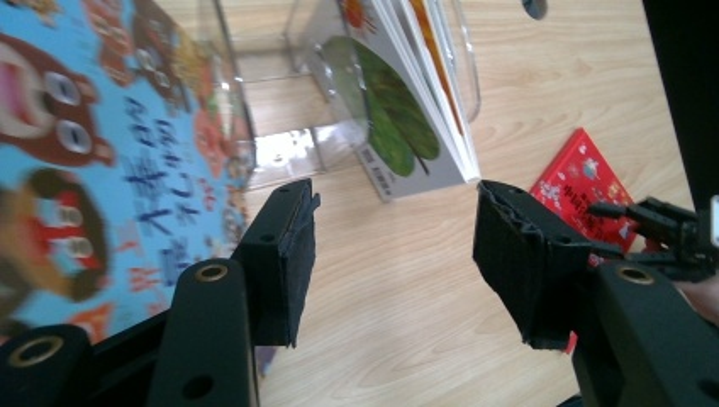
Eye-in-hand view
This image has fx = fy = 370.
the spot at pixel <641, 58> vs the spot at pixel <268, 385> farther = The spot at pixel <641, 58>.
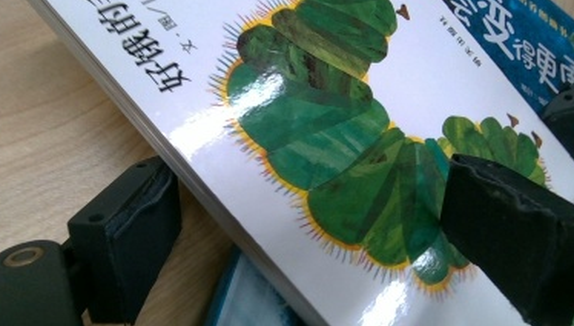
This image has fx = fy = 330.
the spot at pixel <310, 211> vs the spot at pixel <378, 88> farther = The spot at pixel <378, 88>.
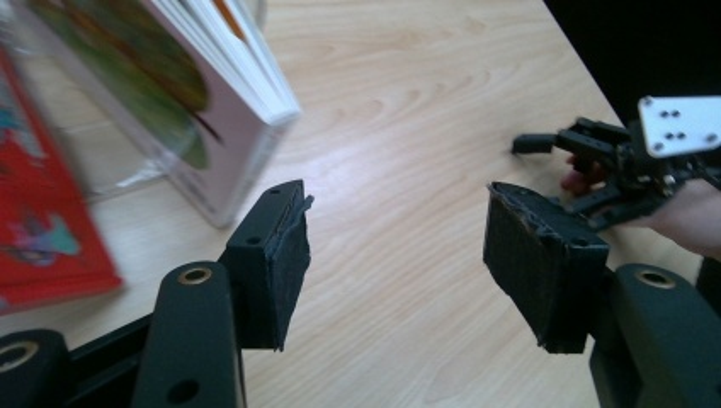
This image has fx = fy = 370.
the spot at pixel <206, 218> vs the spot at pixel <706, 174> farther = The spot at pixel <706, 174>.
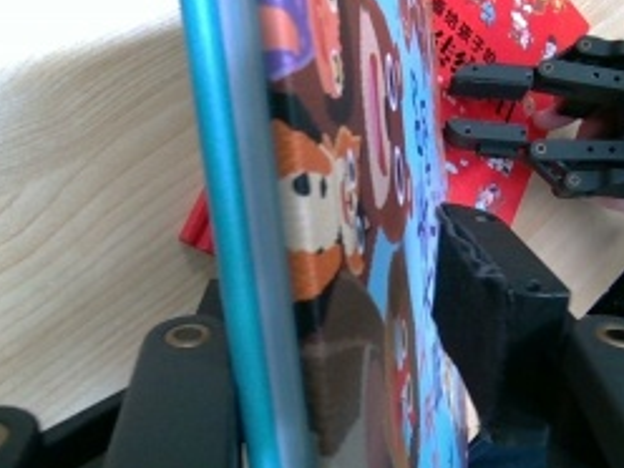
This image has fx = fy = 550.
the spot at pixel <617, 179> vs the spot at pixel <524, 466> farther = The spot at pixel <524, 466>.
